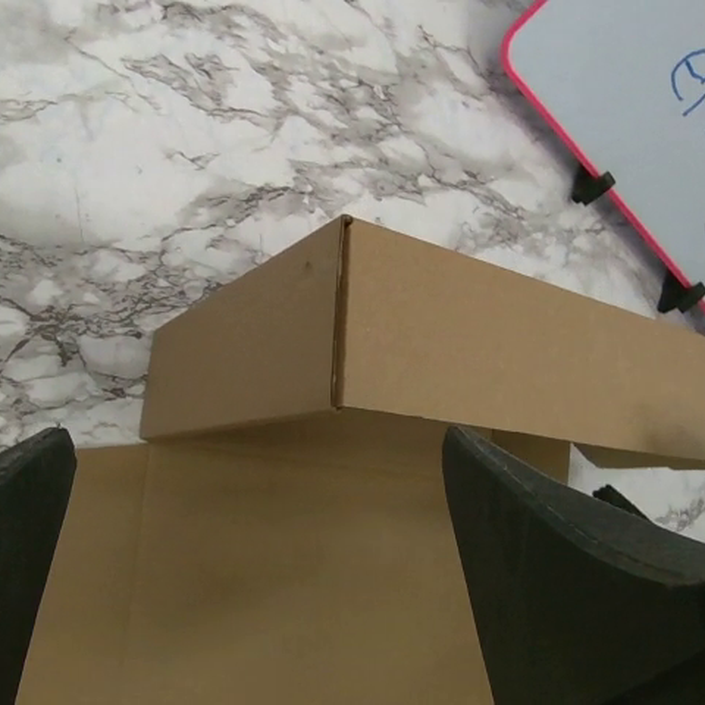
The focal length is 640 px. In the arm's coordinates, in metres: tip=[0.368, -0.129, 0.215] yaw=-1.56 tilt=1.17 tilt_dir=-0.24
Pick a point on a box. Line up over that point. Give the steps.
Box: at (256, 583)
Where the gripper would land: (71, 476)
Gap right in the image ≈ 0.105 m
Gap up in the image ≈ -0.057 m
Image right, in the arm's axes = (cos(yaw), sin(yaw)) = (cos(-1.56), sin(-1.56)) = (0.011, -1.000)
Image up, in the arm's axes = (-sin(yaw), cos(yaw)) = (1.000, 0.011)
Move = gap right × image right + gap up × image up = 0.105 × (0.011, -1.000) + (-0.057) × (1.000, 0.011) = (-0.056, -0.106) m
New position = tip + move = (0.368, -0.129) + (-0.056, -0.106) = (0.312, -0.235) m
Length of the move = √((-0.056)² + (-0.106)²) = 0.120 m
Lined up before the move (within 0.02 m)? 0.120 ≥ 0.02, so no
